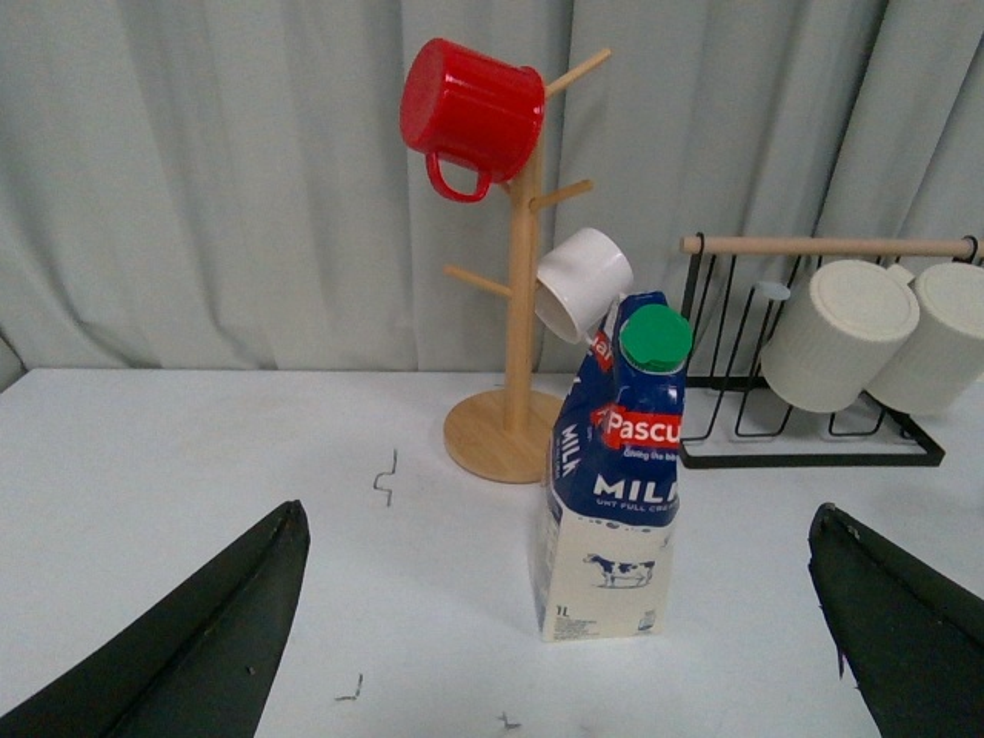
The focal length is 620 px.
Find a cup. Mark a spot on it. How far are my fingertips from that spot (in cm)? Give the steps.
Where the fingertips would meet: pixel (545, 508), depth ≈ 10.2 cm
Cup: pixel (586, 272), depth ≈ 46.7 cm
Forward = object depth − fingertip depth = 46.7 − 10.2 = 36.5 cm
Right of the fingertips ≈ 6.3 cm
Down from the fingertips ≈ -10.2 cm
Distance = √(forward² + right² + down²) = √(36.5² + 6.3² + (-10.2)²) = 38.4 cm
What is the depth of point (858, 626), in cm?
8.8
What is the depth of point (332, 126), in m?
0.480
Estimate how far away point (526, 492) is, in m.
0.485
